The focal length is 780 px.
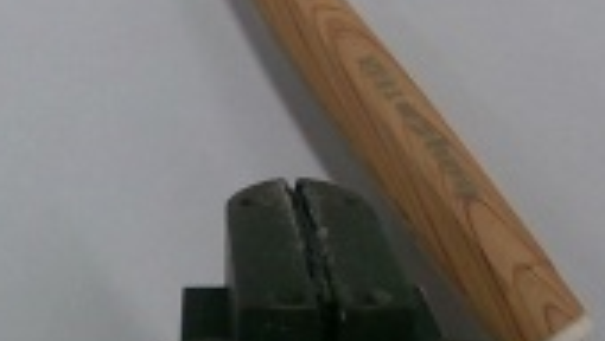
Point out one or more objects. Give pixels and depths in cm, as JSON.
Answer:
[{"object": "wooden-handled whisk", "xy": [393, 118], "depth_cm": 16.7}]

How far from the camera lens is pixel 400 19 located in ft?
0.661

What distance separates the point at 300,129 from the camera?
0.181 meters

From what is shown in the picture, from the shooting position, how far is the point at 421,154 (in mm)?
164

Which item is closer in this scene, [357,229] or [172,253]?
[357,229]

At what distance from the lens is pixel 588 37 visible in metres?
0.212

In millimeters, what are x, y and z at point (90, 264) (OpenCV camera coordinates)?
(-44, 19, 156)

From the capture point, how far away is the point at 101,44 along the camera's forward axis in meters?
0.179

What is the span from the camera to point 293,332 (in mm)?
77

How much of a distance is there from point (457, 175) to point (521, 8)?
0.230 ft

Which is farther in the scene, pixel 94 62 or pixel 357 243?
pixel 94 62

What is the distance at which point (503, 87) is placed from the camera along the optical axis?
0.200 meters

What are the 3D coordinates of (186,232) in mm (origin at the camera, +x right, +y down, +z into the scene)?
(-25, 13, 164)

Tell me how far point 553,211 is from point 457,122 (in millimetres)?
31

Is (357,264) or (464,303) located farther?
(464,303)

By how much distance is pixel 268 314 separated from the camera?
77mm

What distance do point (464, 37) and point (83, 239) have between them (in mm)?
109
